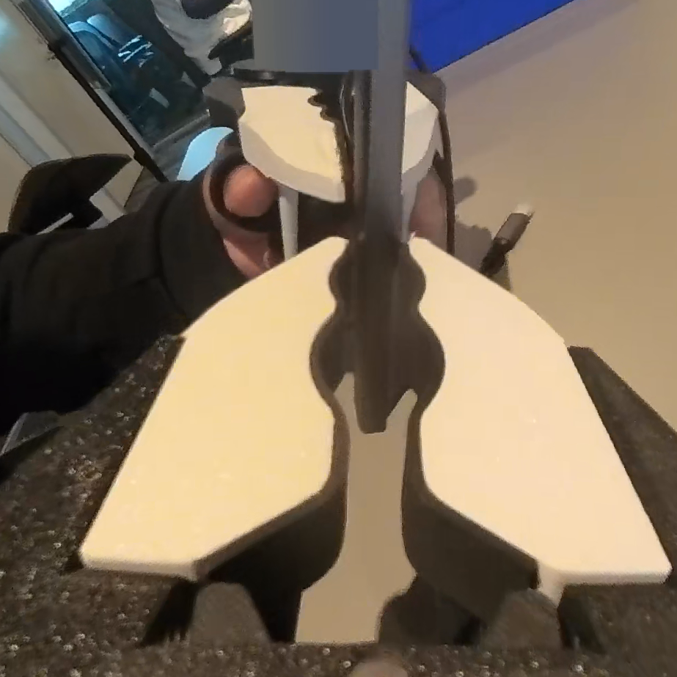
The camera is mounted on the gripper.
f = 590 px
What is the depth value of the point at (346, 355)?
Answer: 26.8 cm
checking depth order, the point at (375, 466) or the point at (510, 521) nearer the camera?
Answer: the point at (510, 521)
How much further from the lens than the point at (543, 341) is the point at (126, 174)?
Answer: 361.4 cm
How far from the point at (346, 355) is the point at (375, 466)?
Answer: 5.0 cm
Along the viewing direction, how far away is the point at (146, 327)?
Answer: 36.7 cm
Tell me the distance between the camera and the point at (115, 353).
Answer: 38.1 cm
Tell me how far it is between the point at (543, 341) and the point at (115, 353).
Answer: 33.4 cm
